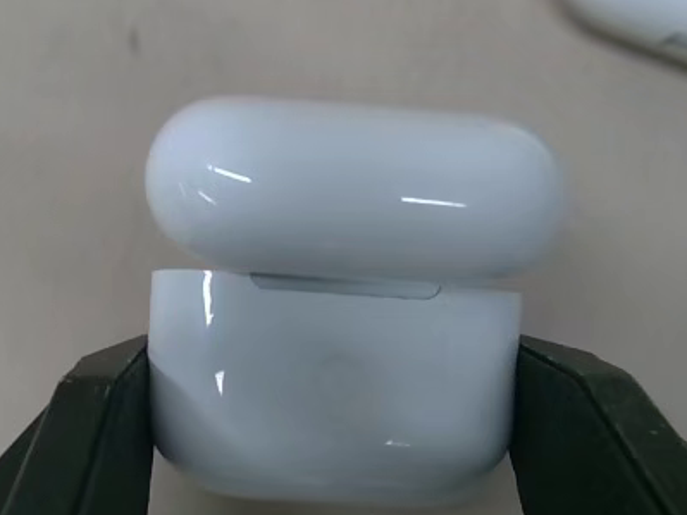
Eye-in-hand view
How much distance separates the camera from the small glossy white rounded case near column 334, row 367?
84 millimetres or so.
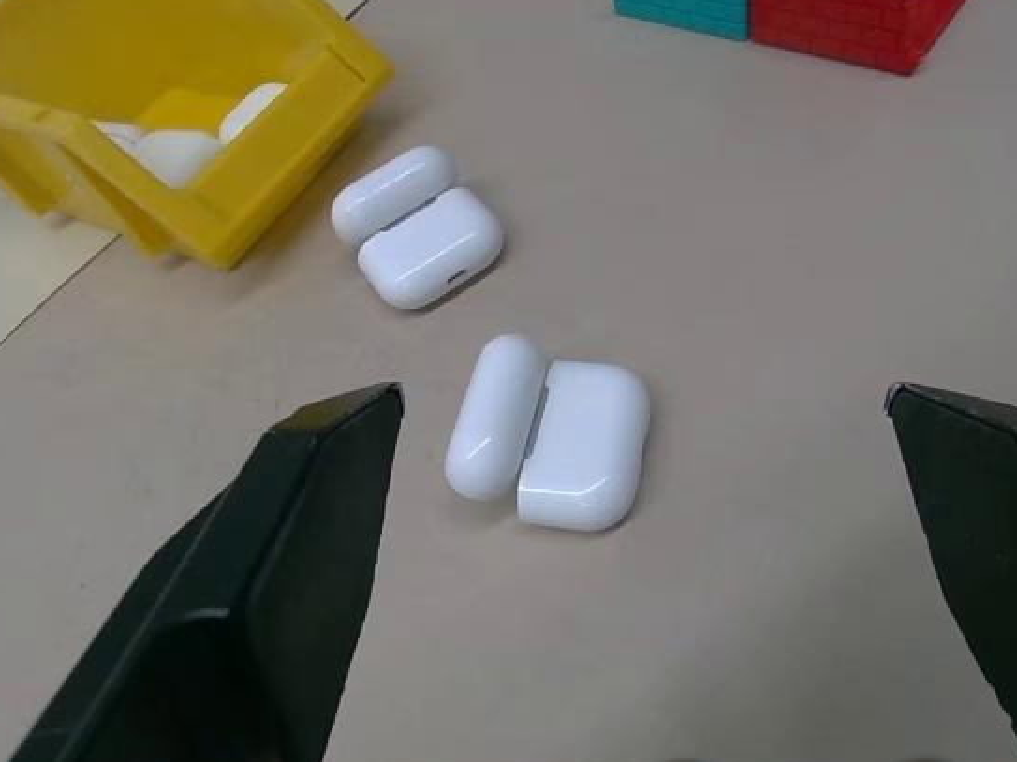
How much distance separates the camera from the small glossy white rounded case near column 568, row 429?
204 millimetres or so.
